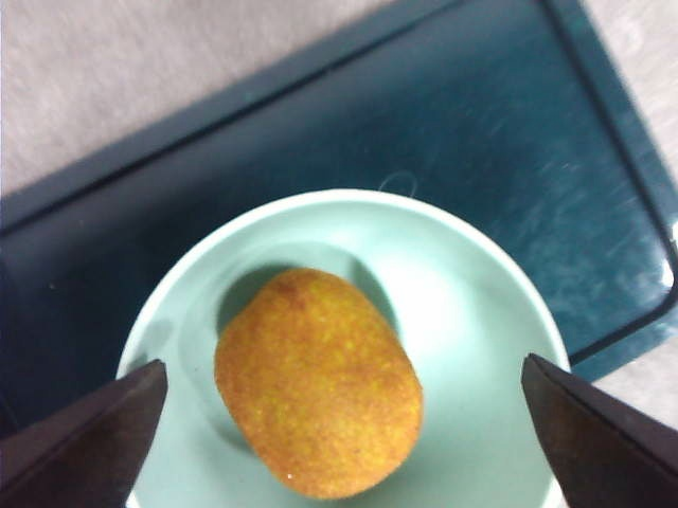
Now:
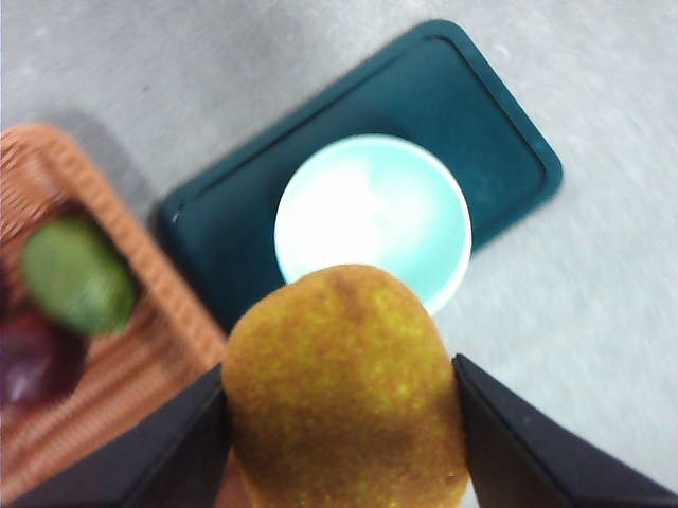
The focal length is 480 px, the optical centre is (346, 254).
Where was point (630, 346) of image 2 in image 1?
out of view
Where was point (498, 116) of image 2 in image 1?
[607, 154]
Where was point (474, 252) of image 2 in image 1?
hidden
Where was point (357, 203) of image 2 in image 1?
hidden
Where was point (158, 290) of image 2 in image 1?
out of view
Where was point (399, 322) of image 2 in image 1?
moved
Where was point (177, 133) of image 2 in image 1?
out of view
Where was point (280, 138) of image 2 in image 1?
[189, 138]
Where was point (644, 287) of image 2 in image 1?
out of view
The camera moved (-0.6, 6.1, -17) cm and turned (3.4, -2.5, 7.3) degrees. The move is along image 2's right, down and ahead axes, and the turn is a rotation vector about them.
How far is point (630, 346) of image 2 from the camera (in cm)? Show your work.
In image 1: out of view, so can't triangulate
Depth by eye ≈ 35.1 cm
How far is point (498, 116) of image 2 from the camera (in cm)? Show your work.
In image 1: (607, 154)
Lens distortion: small
With the camera's turn undone = (607, 154) rotated by (-3.4, 2.5, -7.3) degrees = (618, 147)
Disparity in x = 618 - 498 = 120 px
Pixels from centre = 618 - 346 = 272 px
Depth = (focal length × move right - pixels from centre × move ahead) / disparity = (480 × (-0.6) - 272 × (-17)) / 120 = (-288 - (-4624)) / 120 = 4336 / 120 = 36.1 cm
